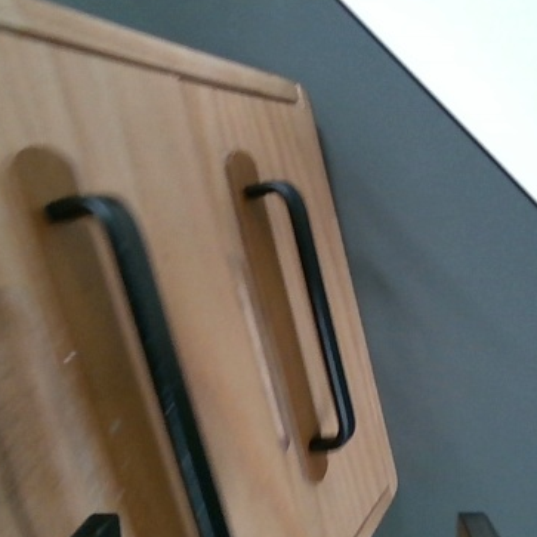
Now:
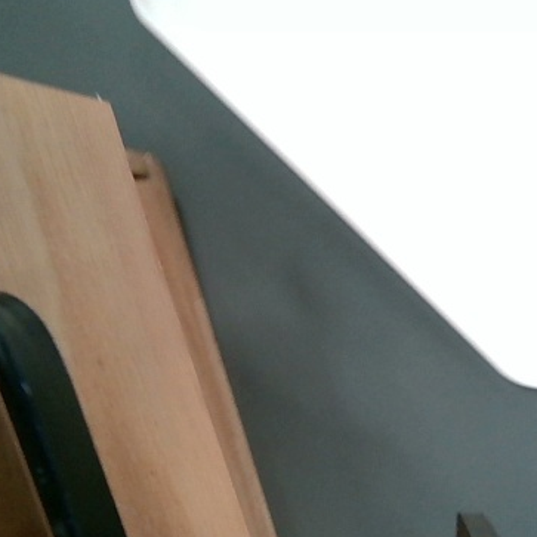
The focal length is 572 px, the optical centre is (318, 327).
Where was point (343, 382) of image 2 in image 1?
[464, 299]
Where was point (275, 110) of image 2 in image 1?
[420, 44]
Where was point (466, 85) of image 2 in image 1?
out of view
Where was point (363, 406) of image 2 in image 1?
[481, 322]
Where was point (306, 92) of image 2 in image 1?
[451, 27]
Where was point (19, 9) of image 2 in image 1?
out of view
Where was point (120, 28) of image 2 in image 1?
out of view
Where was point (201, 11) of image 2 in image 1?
out of view
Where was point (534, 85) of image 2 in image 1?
out of view
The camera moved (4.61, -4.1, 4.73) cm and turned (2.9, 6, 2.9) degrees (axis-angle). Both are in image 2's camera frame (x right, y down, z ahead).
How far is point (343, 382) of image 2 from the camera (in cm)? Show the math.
Match in image 1: (464, 299)
Lens distortion: small
With the camera's turn undone = (464, 299) rotated by (-2.9, -6, -2.9) degrees = (401, 323)
Shift in y = 323 - 382 = -59 px
Pixels from centre = 323 - 327 = -4 px
Depth = (focal length * move down - pixels from centre * move ahead) / shift = (572 * (-4.1) - (-4) * 4.73) / (-59) = (-2345.2 - (-18.92)) / (-59) = -2326.28 / (-59) = 39.4 cm
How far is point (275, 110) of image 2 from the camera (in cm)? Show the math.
Match in image 1: (420, 44)
Lens distortion: small
With the camera's turn undone = (420, 44) rotated by (-2.9, -6, -2.9) degrees = (344, 79)
Shift in x = 344 - 275 = 69 px
Pixels from centre = 344 - 318 = 26 px
Depth = (focal length * move right - pixels from centre * move ahead) / shift = (572 * 4.61 - 26 * 4.73) / 69 = (2636.92 - 122.98) / 69 = 2513.94 / 69 = 36.4 cm
